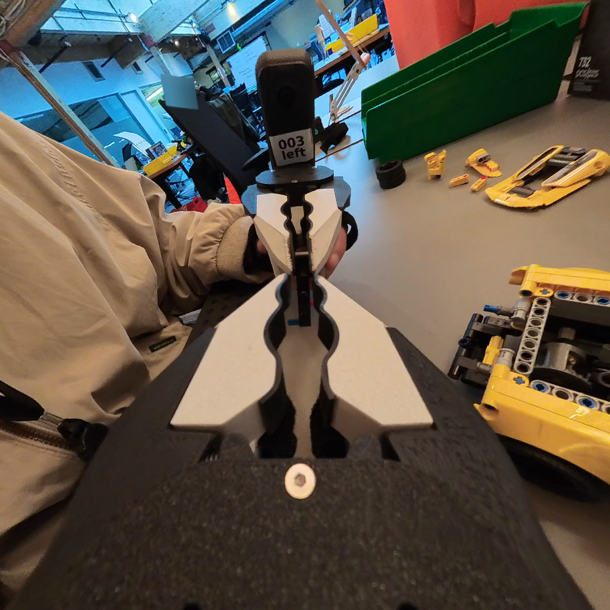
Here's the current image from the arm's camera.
What distance is the beam at [303, 303] from the camera at? No need to be exact. Tell me briefly. 165 millimeters, roughly.
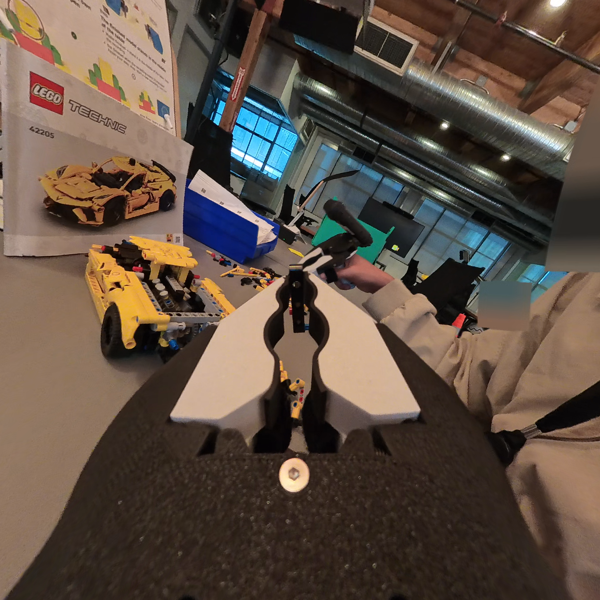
What distance is the short black holed beam at [297, 305] from the camera at? No need to be exact. Tell me briefly. 143 millimeters, roughly.
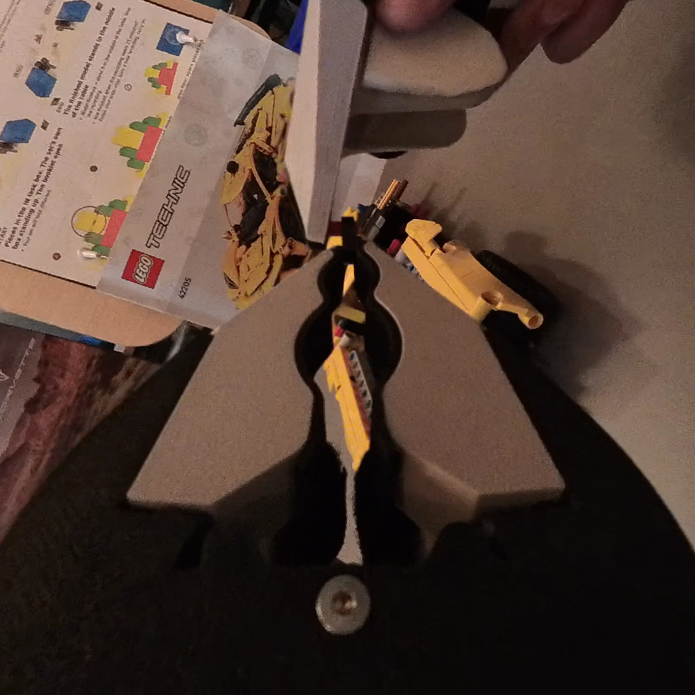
What distance is the spot at pixel [99, 368] from the camera at? No need to be exact. Tell me briefly. 413 millimeters, roughly.
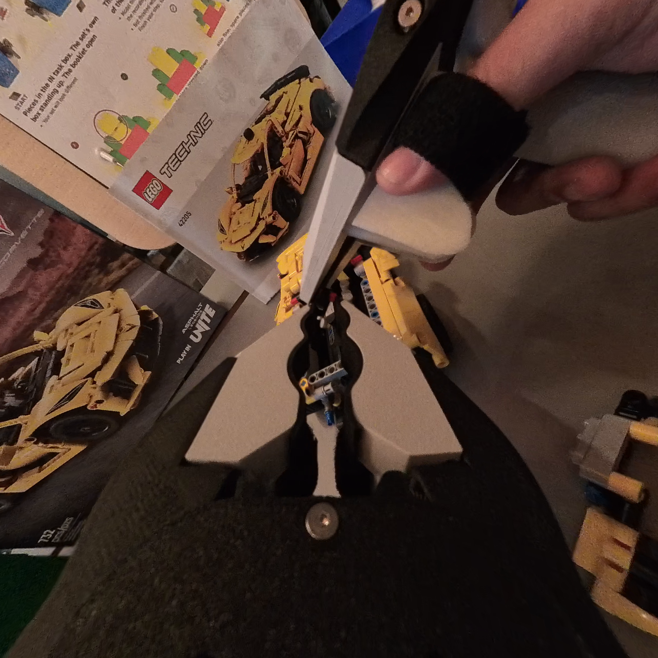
What distance is the fuzzy black strap at [463, 124] from the camera at? No need to be exact. Tell me briefly. 78 millimeters, roughly.
